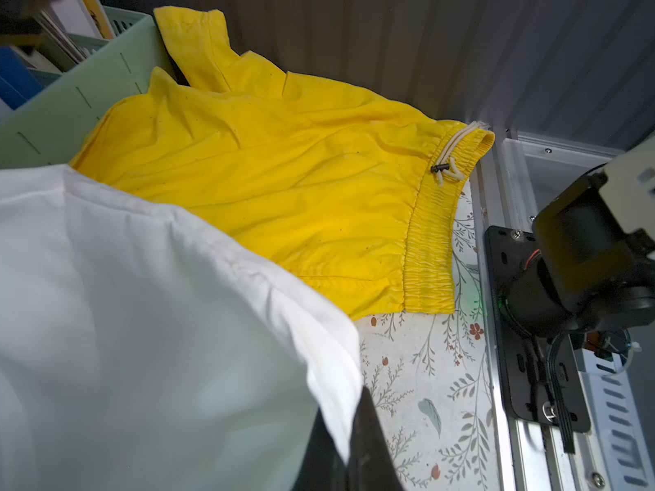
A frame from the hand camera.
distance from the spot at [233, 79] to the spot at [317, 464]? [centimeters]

roughly 44.3 centimeters

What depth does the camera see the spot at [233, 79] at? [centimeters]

roughly 39.4 centimeters

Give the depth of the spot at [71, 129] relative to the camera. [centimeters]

roughly 32.7 centimeters

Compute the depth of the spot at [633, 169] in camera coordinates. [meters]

roughly 0.146 meters

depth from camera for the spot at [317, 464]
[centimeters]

roughly 6.3 centimeters

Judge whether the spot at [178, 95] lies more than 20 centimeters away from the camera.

yes

